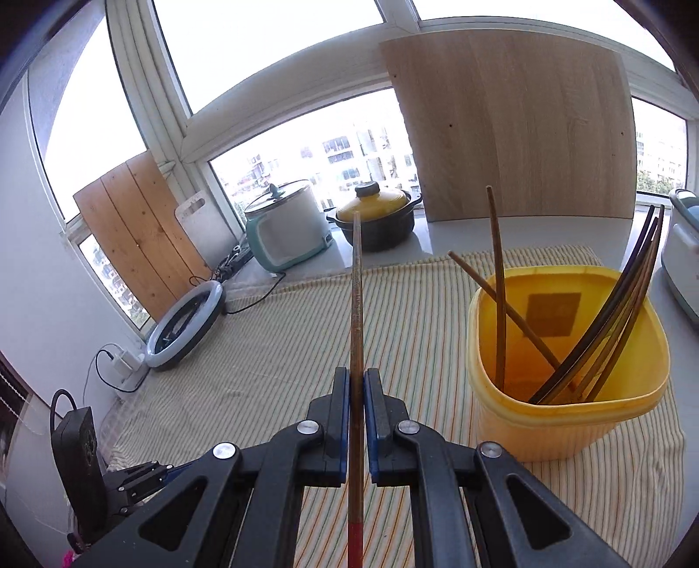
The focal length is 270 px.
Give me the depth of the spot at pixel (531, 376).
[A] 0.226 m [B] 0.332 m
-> [A]
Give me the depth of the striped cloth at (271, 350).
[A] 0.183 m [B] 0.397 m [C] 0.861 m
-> [B]
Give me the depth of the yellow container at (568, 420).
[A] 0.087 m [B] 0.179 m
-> [A]
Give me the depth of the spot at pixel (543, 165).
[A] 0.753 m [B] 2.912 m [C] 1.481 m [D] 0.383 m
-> [D]
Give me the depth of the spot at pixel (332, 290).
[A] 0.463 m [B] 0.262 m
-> [A]
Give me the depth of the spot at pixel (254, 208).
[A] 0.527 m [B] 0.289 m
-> [A]
